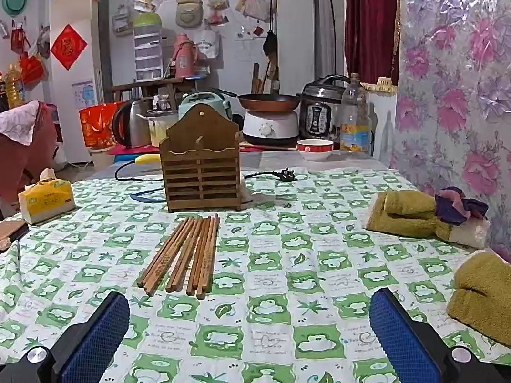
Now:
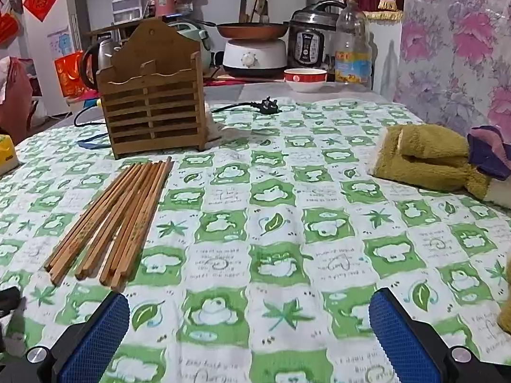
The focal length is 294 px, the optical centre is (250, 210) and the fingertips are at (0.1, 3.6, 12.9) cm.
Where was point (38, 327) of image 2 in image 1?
[142, 320]
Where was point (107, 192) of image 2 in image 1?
[173, 237]
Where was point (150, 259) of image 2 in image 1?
[219, 280]
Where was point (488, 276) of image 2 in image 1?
[443, 288]
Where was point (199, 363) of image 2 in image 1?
[263, 332]
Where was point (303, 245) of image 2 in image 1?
[319, 272]
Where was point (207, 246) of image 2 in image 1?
[257, 272]
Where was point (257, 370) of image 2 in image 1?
[297, 335]
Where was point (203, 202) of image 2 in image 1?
[249, 246]
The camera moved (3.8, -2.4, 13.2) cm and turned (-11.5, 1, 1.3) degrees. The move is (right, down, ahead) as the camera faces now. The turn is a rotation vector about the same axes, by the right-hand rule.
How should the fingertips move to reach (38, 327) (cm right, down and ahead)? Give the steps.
Same point in image 1: (142, 320)
Lens distortion: too large to triangulate
Depth ≈ 15.6 cm
Right of the camera ≈ -15.1 cm
Down from the camera ≈ 8.3 cm
From the fingertips = (right, down, depth) − fingertips = (-15.1, 8.3, 15.6) − (0.1, 3.6, 12.9) = (-15.2, 4.7, 2.7) cm
Between the fingers? no
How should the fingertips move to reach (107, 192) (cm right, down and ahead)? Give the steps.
Same point in image 1: (173, 237)
Lens distortion: too large to triangulate
Depth ≈ 31.2 cm
Right of the camera ≈ -16.5 cm
Down from the camera ≈ -2.0 cm
From the fingertips = (right, down, depth) − fingertips = (-16.5, -2.0, 31.2) − (0.1, 3.6, 12.9) = (-16.6, -5.6, 18.3) cm
Between the fingers? no
